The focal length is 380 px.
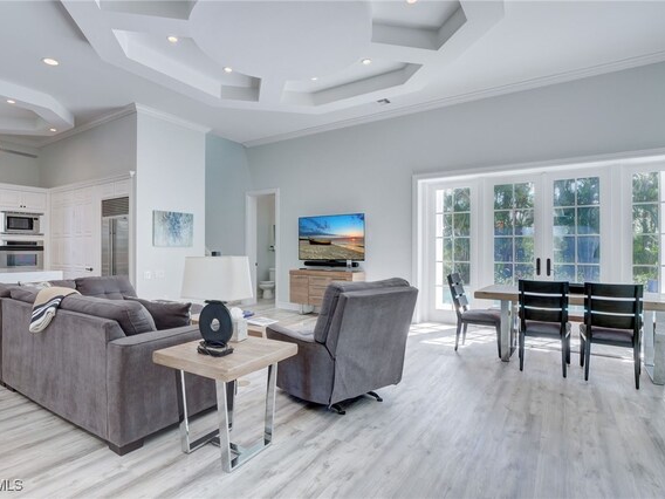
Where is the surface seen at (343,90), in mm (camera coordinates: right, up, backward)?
(146, 2171, -5219)

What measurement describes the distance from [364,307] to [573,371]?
8.23 ft

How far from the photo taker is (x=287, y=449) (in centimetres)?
226

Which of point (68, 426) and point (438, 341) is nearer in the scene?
point (68, 426)

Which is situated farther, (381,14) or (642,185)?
(642,185)

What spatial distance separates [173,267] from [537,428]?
17.4ft

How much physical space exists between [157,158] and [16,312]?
3529 millimetres

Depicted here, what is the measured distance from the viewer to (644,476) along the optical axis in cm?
209

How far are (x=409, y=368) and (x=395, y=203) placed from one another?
117 inches

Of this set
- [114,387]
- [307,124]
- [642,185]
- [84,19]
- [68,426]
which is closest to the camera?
[114,387]

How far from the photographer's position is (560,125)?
16.3 ft

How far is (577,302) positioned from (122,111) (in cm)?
635

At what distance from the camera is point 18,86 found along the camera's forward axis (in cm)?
481

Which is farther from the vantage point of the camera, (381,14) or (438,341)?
(438,341)

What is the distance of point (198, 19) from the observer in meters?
3.04

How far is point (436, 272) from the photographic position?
19.8ft

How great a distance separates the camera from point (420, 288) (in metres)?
6.05

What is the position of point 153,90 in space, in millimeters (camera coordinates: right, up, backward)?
(-2392, 2122, -4989)

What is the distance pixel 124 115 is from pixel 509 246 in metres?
6.00

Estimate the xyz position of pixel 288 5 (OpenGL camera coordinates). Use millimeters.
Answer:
(-328, 1808, -2807)

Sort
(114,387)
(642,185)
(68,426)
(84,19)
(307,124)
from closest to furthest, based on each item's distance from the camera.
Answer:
(114,387) → (68,426) → (84,19) → (642,185) → (307,124)

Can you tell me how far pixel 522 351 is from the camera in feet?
12.3

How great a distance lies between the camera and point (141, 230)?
552cm
